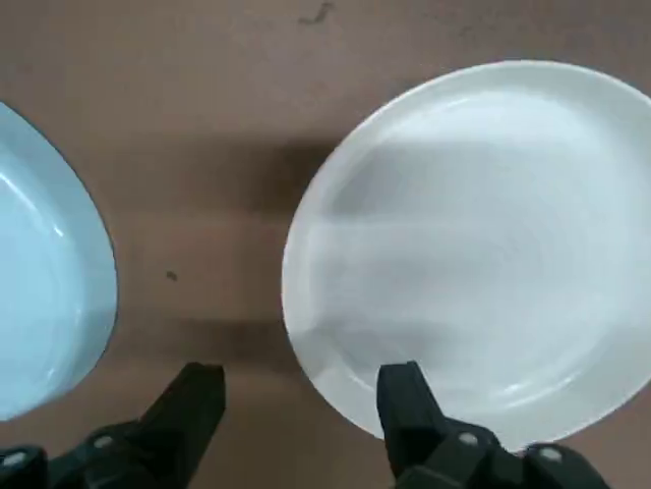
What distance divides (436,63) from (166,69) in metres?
0.112

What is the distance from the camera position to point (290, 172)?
0.175 m

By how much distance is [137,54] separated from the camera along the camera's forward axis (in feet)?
0.525

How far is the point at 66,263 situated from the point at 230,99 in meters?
0.099

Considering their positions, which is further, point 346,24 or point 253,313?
point 253,313

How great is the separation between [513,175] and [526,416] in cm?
12.3

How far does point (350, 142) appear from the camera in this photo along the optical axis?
0.540 feet

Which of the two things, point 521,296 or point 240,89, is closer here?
point 240,89

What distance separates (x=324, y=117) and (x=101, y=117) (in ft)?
0.315

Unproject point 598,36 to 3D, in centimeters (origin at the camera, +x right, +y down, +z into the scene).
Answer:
(10.9, -8.6, 15.7)

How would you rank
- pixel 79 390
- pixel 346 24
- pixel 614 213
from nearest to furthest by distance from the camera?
pixel 346 24 → pixel 614 213 → pixel 79 390

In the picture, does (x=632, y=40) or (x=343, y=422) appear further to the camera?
(x=343, y=422)

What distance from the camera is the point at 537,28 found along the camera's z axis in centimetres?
15.6

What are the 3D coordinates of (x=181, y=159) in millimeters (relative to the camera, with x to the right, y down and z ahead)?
(-65, -39, 173)

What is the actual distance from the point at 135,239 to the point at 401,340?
138 millimetres

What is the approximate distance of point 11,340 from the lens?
175 mm

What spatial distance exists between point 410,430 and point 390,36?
0.473 feet

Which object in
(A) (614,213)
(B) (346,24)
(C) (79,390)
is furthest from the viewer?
(C) (79,390)

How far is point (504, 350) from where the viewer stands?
0.656 feet

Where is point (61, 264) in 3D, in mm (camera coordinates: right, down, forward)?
(-114, 7, 166)

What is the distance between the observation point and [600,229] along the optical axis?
0.180 meters

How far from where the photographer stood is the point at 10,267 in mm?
165

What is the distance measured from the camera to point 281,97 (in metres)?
0.165
